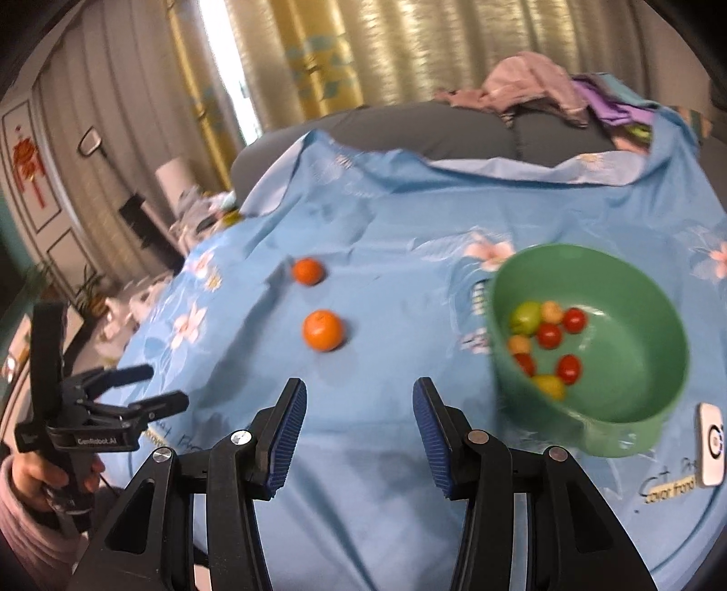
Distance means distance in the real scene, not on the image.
From the point at (432, 514), how far is the point at (432, 430)? Answer: I get 13.1 cm.
Compute the depth of the point at (432, 514) in camera coordinates. Answer: 15.8 cm or so.
Give an estimate of the distance between the point at (524, 277) and the point at (312, 383). Answer: Best guess: 24.5 cm.
depth of the point at (312, 383) Answer: It's about 28.3 cm away.
